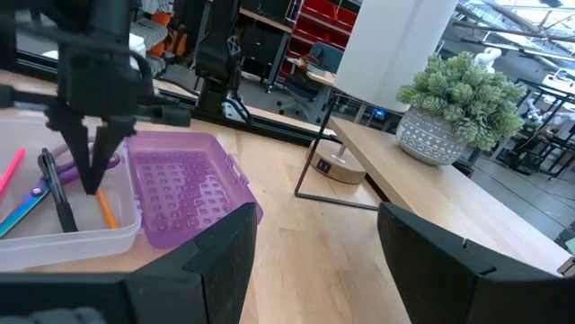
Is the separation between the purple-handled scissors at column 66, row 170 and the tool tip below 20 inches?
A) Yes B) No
A)

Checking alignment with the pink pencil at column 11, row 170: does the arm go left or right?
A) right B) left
B)

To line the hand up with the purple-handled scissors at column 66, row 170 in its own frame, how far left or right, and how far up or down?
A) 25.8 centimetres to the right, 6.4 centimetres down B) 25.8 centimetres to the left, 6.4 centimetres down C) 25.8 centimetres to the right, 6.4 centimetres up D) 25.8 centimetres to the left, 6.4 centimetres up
B)

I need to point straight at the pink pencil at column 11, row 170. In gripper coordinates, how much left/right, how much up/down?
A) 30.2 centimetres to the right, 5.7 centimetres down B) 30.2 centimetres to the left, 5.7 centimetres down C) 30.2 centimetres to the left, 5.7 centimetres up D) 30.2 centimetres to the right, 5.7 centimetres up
B)

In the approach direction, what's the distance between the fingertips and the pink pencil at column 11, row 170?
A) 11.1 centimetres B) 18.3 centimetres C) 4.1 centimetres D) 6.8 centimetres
B)

